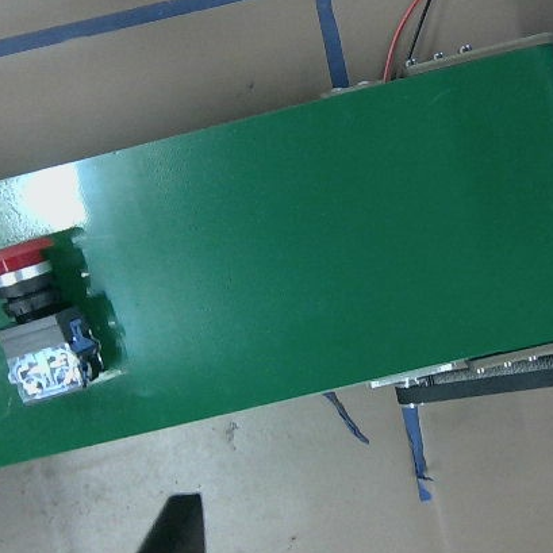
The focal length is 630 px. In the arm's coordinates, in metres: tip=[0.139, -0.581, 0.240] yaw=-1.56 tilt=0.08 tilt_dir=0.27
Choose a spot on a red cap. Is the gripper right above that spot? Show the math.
Red cap: at (10, 258)
Spot straight below the gripper: (376, 377)
Gap right in the picture ≈ -0.186 m
Gap up in the picture ≈ 0.068 m
Picture right, in the arm's axes = (cos(yaw), sin(yaw)) = (cos(-1.56), sin(-1.56)) = (0.011, -1.000)
Picture up, in the arm's axes = (-sin(yaw), cos(yaw)) = (1.000, 0.011)
Move = gap right · picture right + gap up · picture up = -0.186 · (0.011, -1.000) + 0.068 · (1.000, 0.011) = (0.066, 0.187) m
New position = tip + move = (0.139, -0.581) + (0.066, 0.187) = (0.205, -0.394) m
Length of the move = √(0.066² + 0.187²) = 0.198 m
Lined up (within 0.02 m)? 0.198 ≥ 0.02, so no
